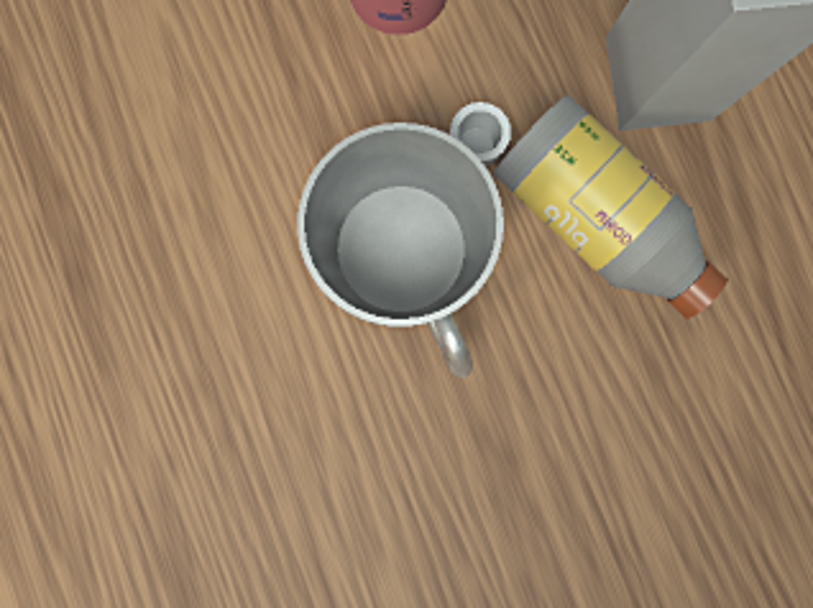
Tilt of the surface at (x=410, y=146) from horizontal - 86 degrees
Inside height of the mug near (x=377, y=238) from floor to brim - 3.6 in
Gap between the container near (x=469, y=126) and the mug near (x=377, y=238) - 0.7 in
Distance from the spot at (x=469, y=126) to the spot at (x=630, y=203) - 4.2 in
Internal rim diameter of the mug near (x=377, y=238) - 3.4 in
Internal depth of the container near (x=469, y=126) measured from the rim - 1.1 in
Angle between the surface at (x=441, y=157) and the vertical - 4 degrees
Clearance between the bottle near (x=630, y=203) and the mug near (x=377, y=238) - 0.9 in
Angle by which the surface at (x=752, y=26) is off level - 90 degrees
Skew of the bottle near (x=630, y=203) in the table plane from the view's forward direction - 50 degrees
